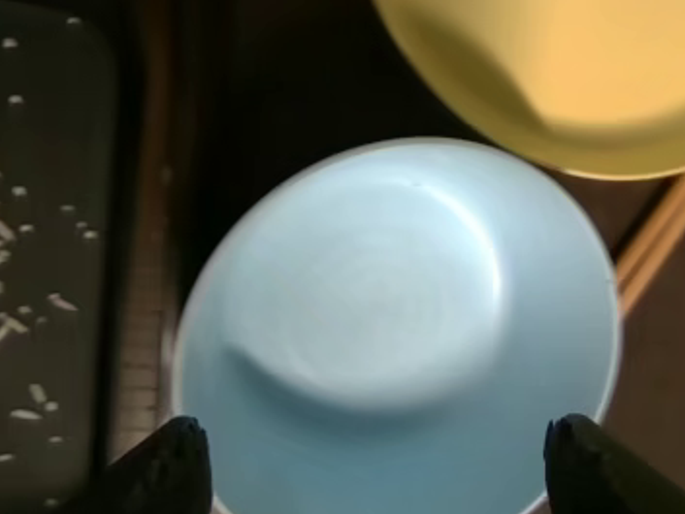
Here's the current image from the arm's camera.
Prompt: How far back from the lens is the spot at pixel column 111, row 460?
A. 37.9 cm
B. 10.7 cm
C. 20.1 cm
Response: C

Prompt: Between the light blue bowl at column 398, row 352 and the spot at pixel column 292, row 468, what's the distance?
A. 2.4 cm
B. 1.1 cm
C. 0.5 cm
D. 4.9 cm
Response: D

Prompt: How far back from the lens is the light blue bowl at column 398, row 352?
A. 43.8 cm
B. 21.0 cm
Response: B

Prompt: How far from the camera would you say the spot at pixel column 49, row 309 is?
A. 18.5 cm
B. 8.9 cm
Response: A

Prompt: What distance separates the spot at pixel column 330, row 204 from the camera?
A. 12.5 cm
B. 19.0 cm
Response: B

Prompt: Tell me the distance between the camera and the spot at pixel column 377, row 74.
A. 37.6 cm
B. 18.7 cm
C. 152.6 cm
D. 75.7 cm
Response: B

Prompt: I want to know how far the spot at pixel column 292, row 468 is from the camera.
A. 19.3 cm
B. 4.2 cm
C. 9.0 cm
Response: A

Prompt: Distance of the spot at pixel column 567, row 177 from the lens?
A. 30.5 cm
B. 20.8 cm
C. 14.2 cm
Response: B

